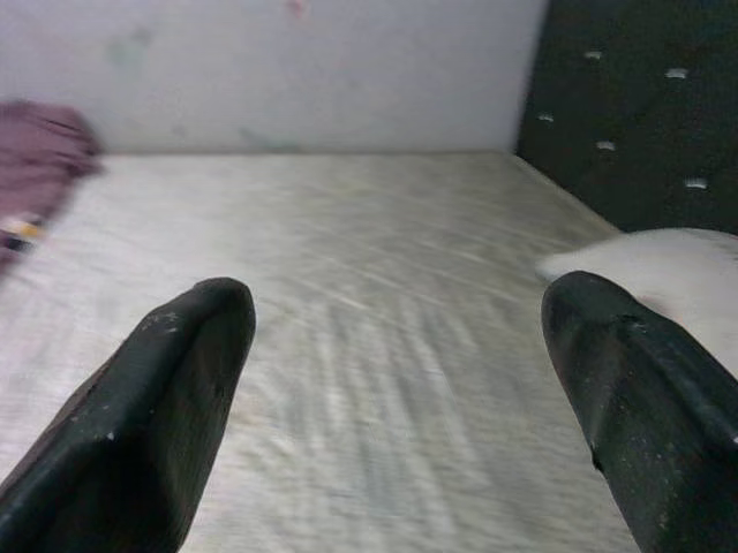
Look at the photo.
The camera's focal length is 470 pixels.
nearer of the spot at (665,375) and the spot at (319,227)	the spot at (665,375)
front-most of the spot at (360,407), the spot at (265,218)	the spot at (360,407)
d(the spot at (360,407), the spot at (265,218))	22.0 inches
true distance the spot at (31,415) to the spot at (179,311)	25.6 inches
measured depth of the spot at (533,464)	21.9 inches
